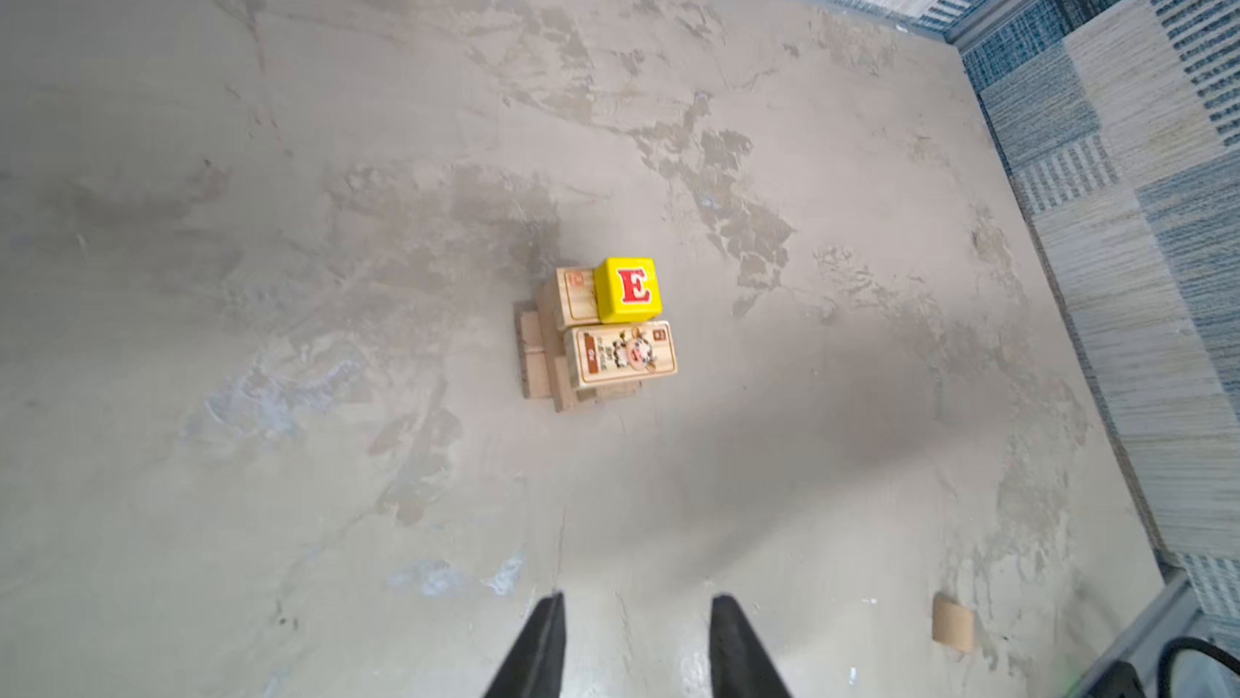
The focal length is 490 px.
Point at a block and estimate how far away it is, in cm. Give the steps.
Position in the image: (625, 278)
Edge pixels: (624, 257), (631, 322)
Size in pixels = sqrt((631 - 624)^2 + (322 - 257)^2) = 65 px
True size ≈ 3.2 cm
Distance from the camera = focal length * true size / size in pixels = 490 * 3.2 / 65 = 24.1 cm
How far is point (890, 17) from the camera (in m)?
0.707
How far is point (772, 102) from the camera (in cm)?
50.4
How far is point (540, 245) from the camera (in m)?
0.342
